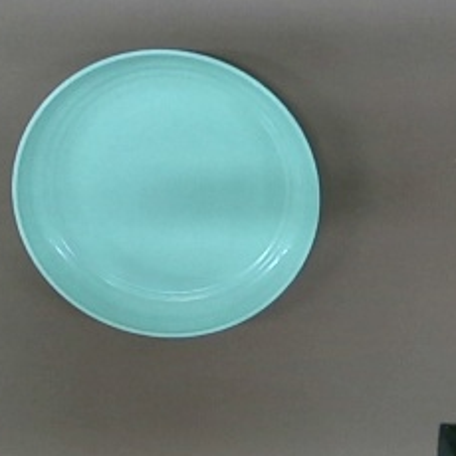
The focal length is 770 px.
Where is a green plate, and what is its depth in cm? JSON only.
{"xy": [165, 173], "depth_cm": 50.8}
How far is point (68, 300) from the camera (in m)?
0.540
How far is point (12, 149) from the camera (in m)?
0.509
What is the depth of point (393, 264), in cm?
53.4
